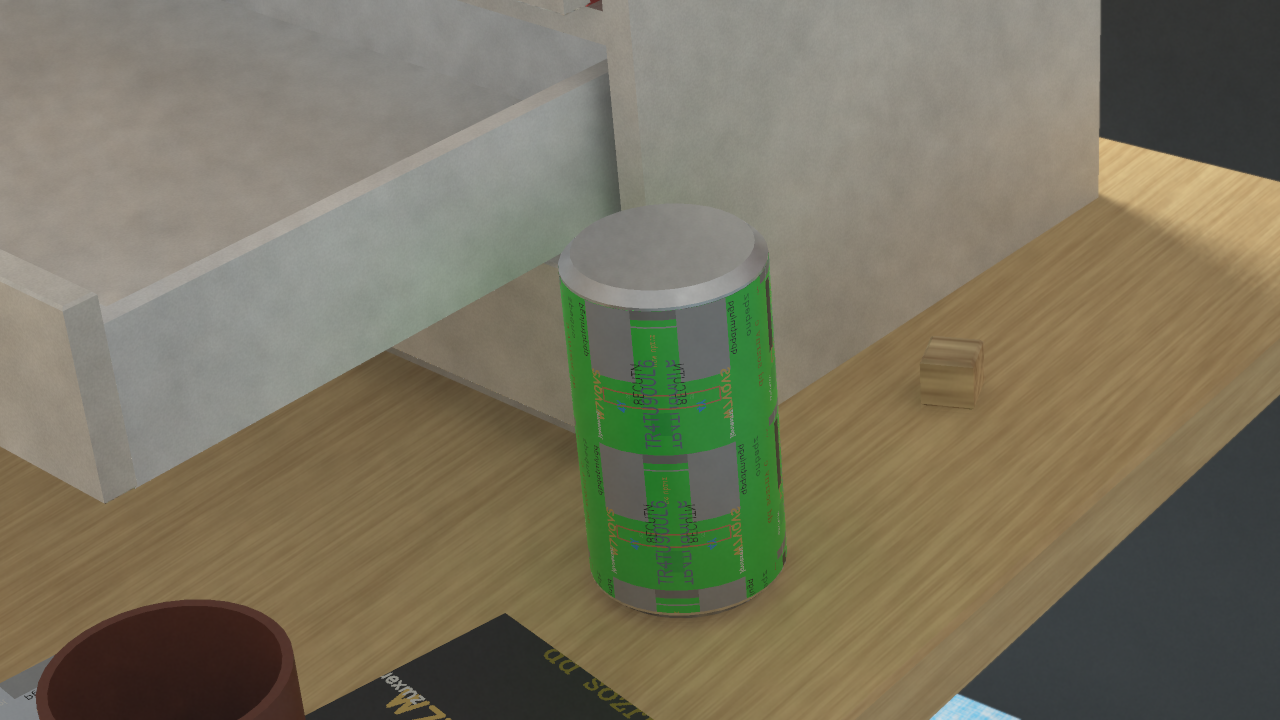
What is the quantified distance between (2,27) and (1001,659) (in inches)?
37.40

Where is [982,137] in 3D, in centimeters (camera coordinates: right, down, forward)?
(13.2, -8.6, 100.3)

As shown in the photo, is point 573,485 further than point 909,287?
No

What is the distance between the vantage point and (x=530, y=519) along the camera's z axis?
0.903m

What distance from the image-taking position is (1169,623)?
1.684 meters

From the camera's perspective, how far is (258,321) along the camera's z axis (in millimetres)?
781

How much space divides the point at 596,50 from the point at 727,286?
176mm

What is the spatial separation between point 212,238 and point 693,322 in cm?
20.0

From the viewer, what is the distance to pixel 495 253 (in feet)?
2.787

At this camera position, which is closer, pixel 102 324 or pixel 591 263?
pixel 102 324

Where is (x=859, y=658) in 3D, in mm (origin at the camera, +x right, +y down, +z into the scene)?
(69, 94, 820)

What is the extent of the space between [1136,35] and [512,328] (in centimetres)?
68.4

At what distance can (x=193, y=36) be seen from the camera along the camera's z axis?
1.057 metres

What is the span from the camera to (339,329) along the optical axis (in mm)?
807

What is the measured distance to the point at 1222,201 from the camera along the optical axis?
1068 millimetres

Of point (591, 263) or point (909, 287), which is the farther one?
point (909, 287)

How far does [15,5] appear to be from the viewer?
3.618 ft

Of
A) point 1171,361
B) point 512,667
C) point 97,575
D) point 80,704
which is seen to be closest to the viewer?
point 80,704

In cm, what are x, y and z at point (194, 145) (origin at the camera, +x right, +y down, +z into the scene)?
(-16.6, -8.0, 96.5)

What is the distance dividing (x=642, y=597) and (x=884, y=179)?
8.24 inches

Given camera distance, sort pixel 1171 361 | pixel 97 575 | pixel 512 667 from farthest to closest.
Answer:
pixel 1171 361 > pixel 97 575 > pixel 512 667

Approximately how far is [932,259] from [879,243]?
0.038 m

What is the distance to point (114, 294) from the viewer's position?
2.842 feet
